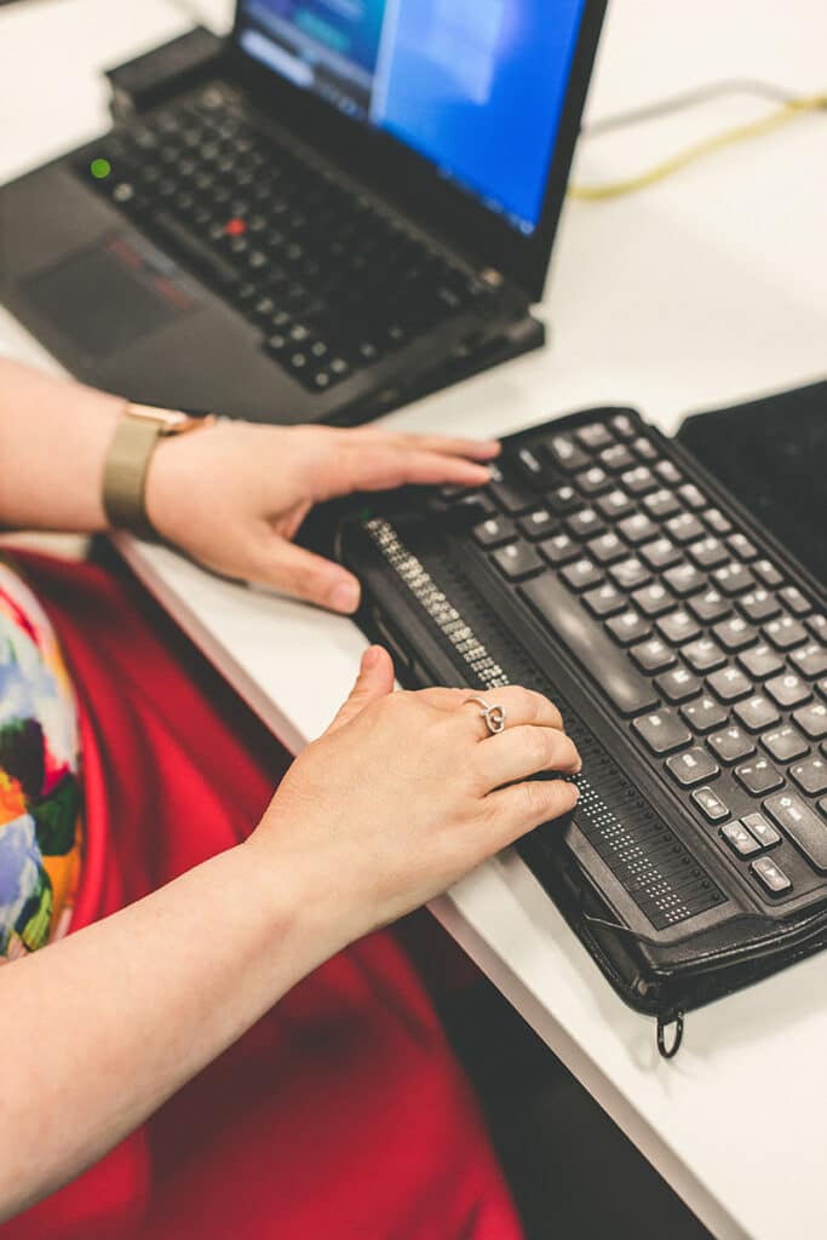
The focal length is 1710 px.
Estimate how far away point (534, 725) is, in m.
0.81
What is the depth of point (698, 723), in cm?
82.1
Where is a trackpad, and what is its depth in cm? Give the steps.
Pixel: (109, 294)
Opposite edges: (30, 302), (191, 286)
Size in pixels = sqrt((191 - 30)^2 + (302 - 286)^2) = 162 px
Real size: about 10.2 cm
Distance from the camera = focal length * real size / size in pixels = 1710 * 10.2 / 162 = 107.7 cm
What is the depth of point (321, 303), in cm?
103.0
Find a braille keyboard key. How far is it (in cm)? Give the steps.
Pixel: (589, 644)
Opposite edges: (533, 579), (647, 710)
Size in pixels = sqrt((647 - 533)^2 + (710 - 579)^2) = 174 px
Real size: about 8.6 cm
Distance from the camera = focal length * real size / size in pixels = 1710 * 8.6 / 174 = 84.5 cm
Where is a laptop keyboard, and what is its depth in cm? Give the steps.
Pixel: (282, 239)
Opposite edges: (115, 131), (428, 331)
Size in pixels = sqrt((428 - 115)^2 + (331 - 131)^2) = 371 px
Real size: about 23.3 cm
Distance from the camera = focal length * real size / size in pixels = 1710 * 23.3 / 371 = 107.4 cm
